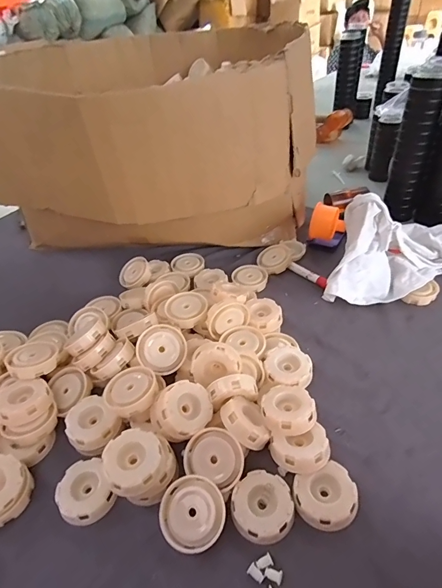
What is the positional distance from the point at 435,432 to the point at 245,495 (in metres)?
0.245

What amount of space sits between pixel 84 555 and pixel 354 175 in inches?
41.06

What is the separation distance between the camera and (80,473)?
0.421 metres

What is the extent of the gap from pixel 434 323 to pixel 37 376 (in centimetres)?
60.4

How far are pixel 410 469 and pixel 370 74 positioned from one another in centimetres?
209.7

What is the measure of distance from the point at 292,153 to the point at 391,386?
43.9 cm

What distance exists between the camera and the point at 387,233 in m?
0.582

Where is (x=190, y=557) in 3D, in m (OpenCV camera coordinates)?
(-0.031, 0.268, 0.365)

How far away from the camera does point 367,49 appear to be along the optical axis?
7.655 ft

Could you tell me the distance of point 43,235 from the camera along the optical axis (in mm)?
786

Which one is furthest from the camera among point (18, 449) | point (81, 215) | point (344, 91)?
point (344, 91)

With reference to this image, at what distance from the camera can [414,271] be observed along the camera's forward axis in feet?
2.051

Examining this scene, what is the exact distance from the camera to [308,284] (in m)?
0.670

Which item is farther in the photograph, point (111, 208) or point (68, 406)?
point (111, 208)

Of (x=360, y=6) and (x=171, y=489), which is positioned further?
(x=360, y=6)

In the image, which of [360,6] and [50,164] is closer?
[50,164]

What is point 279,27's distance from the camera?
32.74 inches

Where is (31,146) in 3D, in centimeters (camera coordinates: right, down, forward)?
(-31.6, -24.7, 59.8)

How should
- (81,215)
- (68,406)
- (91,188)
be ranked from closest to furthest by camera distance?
(68,406)
(91,188)
(81,215)

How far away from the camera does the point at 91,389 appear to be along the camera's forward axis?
20.13 inches

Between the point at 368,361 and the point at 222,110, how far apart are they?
44.8 centimetres

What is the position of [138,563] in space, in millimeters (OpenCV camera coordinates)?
(-85, 280, 371)

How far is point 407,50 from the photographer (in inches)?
74.06
